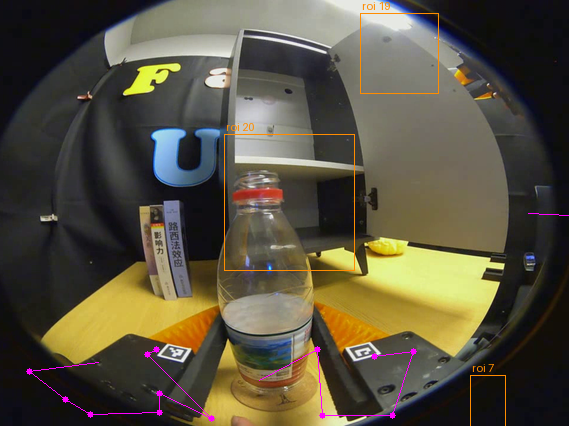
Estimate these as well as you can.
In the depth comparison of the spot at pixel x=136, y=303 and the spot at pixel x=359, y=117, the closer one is the spot at pixel x=136, y=303.
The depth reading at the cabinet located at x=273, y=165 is 0.382 m.
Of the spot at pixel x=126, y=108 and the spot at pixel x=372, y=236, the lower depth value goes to the spot at pixel x=372, y=236.
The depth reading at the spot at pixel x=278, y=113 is 0.690 m.
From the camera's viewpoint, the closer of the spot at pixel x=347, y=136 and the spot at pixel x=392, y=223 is the spot at pixel x=392, y=223.
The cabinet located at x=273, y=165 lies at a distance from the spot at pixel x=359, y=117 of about 0.332 m.
